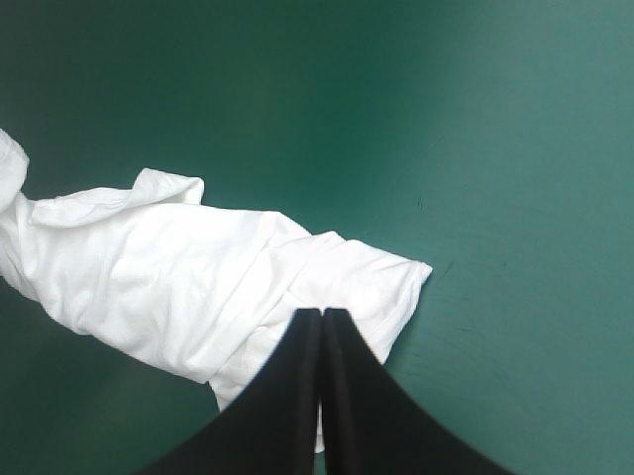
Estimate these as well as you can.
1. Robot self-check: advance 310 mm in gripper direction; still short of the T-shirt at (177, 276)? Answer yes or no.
no
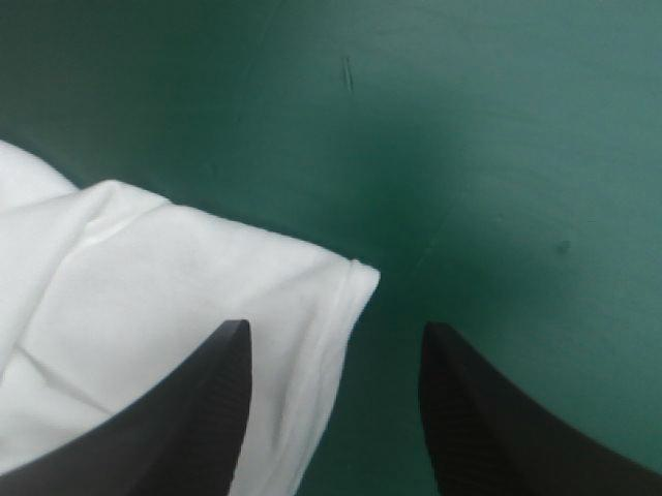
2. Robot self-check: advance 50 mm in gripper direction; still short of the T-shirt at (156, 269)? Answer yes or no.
no
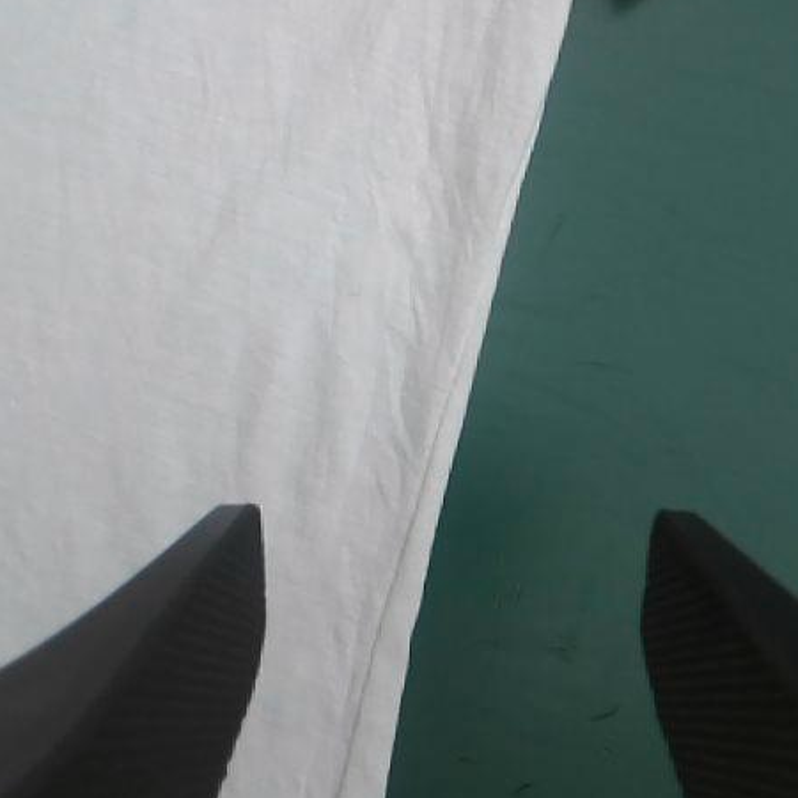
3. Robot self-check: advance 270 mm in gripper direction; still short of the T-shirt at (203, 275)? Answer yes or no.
no
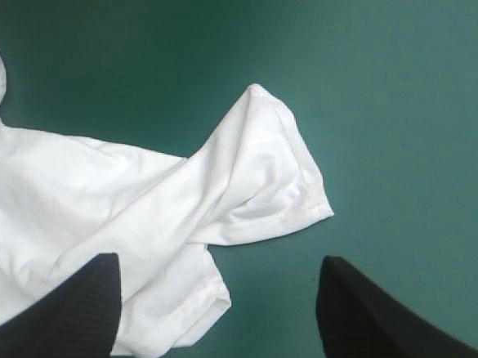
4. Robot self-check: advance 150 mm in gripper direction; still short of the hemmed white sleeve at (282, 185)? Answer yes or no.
yes
